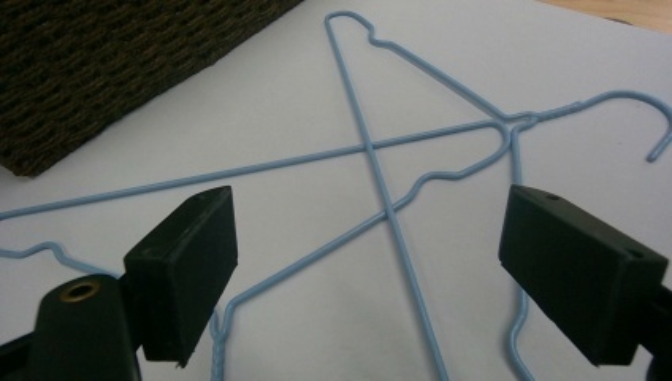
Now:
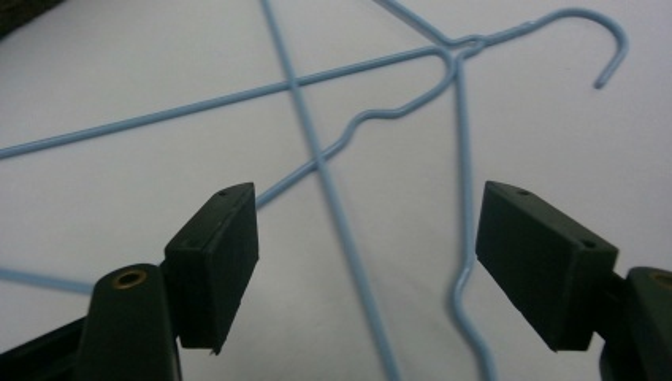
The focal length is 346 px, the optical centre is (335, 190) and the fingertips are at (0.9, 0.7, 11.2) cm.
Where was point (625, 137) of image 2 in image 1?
out of view
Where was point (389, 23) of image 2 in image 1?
[451, 99]
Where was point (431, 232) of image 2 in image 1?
[488, 280]
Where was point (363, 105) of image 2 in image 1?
[428, 167]
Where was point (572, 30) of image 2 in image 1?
[623, 110]
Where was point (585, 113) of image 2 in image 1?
[637, 184]
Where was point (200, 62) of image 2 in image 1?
[290, 126]
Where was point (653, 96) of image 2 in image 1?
out of view
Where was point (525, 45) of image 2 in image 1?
[576, 121]
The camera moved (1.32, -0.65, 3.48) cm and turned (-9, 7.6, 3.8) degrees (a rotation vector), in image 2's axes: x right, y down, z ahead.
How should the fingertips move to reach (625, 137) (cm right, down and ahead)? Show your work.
Match in image 1: out of view, so can't triangulate
Depth ≈ 18.1 cm
Right of the camera = (x - centre x) × depth / focal length = (625 - 335) × 18.1 / 346 = 15.2 cm
Down from the camera = (y - centre y) × depth / focal length = (137 - 190) × 18.1 / 346 = -2.8 cm
Offset = (right, down, depth) - fingertips = (15.2, -2.8, 18.1) - (0.9, 0.7, 11.2) = (14.3, -3.5, 6.9) cm
Between the fingers? no
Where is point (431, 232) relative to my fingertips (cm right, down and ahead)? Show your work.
Match in image 1: (488, 280)
Lens distortion: small
Corrected for the turn = (488, 280) rotated by (9, -7.6, -3.8) degrees = (436, 213)
Shift in y = 213 - 232 = -19 px
Pixels from centre = 213 - 190 = 23 px
Depth = (focal length × move down - pixels from centre × move ahead) / shift = (346 × (-0.65) - 23 × 3.48) / (-19) = (-224.9 - 80.04) / (-19) = -304.94 / (-19) = 16.0 cm
Right of the camera = (x - centre x) × depth / focal length = (431 - 335) × 16.0 / 346 = 4.4 cm
Down from the camera = (y - centre y) × depth / focal length = (232 - 190) × 16.0 / 346 = 1.9 cm
Offset = (right, down, depth) - fingertips = (4.4, 1.9, 16.0) - (0.9, 0.7, 11.2) = (3.5, 1.2, 4.8) cm
Between the fingers? no
